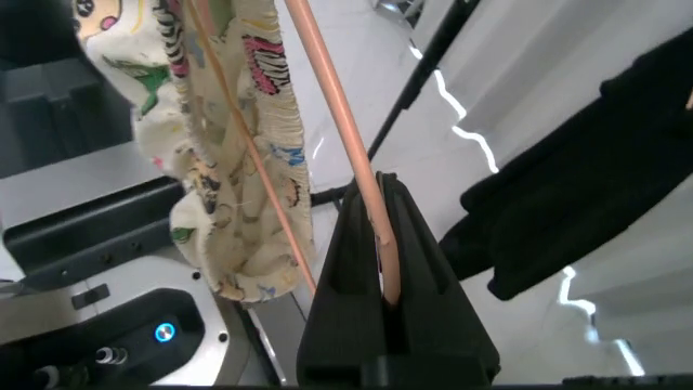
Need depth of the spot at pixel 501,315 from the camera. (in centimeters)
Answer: 122.9
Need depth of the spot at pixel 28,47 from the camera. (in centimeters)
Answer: 34.4
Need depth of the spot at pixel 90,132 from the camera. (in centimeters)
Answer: 34.6
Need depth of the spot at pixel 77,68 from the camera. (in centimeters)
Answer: 36.7
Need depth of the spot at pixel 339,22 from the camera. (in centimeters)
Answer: 174.3
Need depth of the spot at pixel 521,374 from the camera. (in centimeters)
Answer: 114.4
